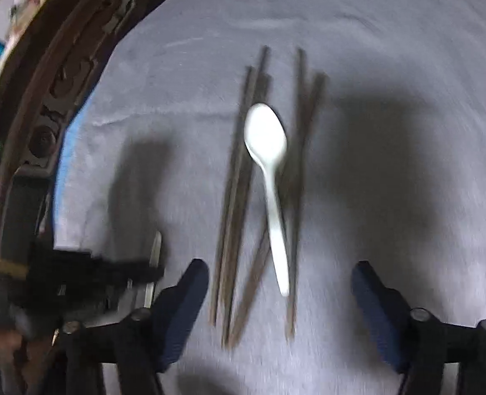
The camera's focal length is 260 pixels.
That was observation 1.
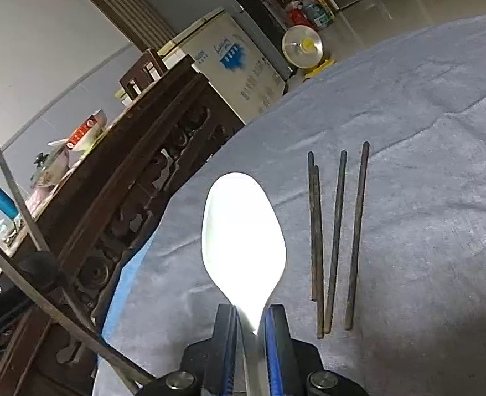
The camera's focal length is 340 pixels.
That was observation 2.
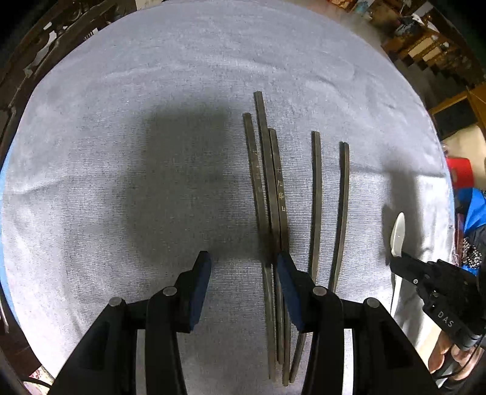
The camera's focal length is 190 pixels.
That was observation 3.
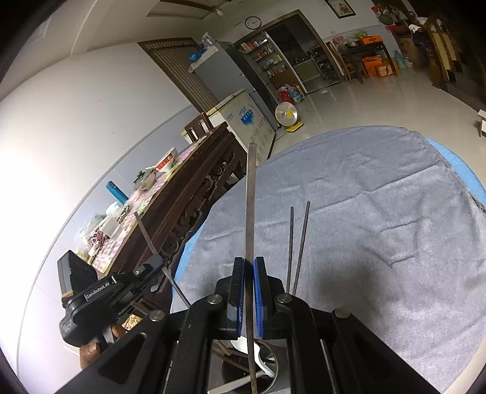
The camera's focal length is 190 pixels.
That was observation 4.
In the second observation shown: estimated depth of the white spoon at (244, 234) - 13.3 centimetres
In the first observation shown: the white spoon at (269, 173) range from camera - 20.0 centimetres
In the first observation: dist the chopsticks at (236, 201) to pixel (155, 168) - 10.8 centimetres
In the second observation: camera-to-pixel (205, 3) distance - 261.2 centimetres
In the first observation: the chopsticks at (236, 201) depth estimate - 21.2 centimetres
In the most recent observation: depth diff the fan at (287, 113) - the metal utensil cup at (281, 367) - 216.8 centimetres
